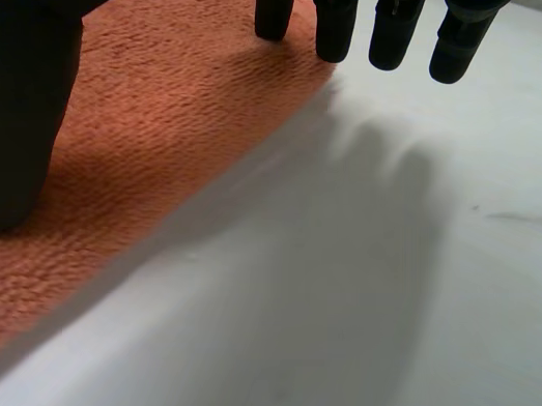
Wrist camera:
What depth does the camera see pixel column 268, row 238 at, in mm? 135
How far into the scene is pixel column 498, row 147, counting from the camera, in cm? 21.2
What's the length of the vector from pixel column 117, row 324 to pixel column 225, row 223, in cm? 4.8
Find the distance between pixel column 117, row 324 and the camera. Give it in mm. 102
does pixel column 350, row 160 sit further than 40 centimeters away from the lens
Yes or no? no
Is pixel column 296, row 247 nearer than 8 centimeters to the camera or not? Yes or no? no
